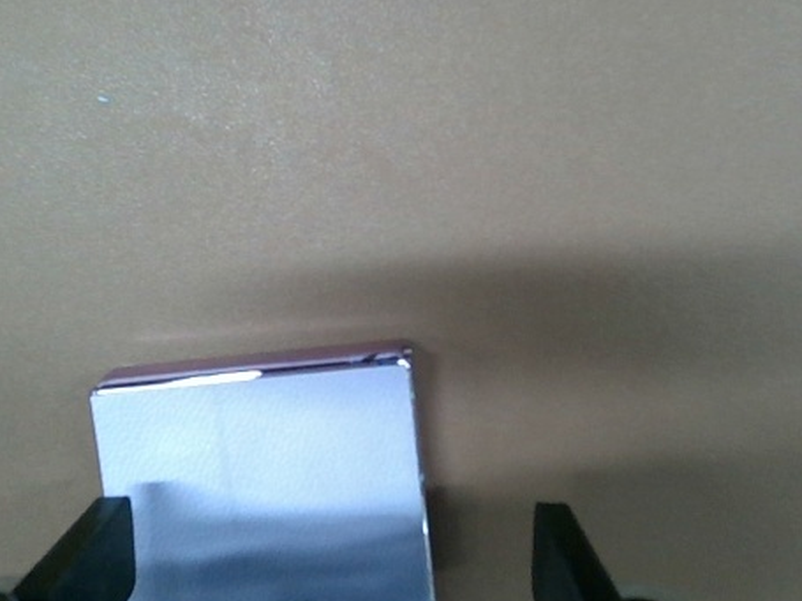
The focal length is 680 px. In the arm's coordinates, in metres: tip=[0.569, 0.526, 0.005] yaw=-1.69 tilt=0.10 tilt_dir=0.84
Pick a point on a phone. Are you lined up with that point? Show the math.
Phone: at (267, 533)
Spot straight below the gripper: (340, 518)
Gap right in the picture ≈ -0.016 m
Gap up in the picture ≈ -0.001 m
Picture right, in the arm's axes = (cos(yaw), sin(yaw)) = (cos(-1.69), sin(-1.69)) = (-0.119, -0.993)
Picture up, in the arm's axes = (-sin(yaw), cos(yaw)) = (0.993, -0.119)
Move = gap right · picture right + gap up · picture up = -0.016 · (-0.119, -0.993) + (-0.001) · (0.993, -0.119) = (0.001, 0.016) m
Goal = tip + move = (0.569, 0.526) + (0.001, 0.016) = (0.570, 0.542) m
Length of the move = √(0.001² + 0.016²) = 0.016 m
Lined up (within 0.02 m)? 0.016 < 0.02, so yes
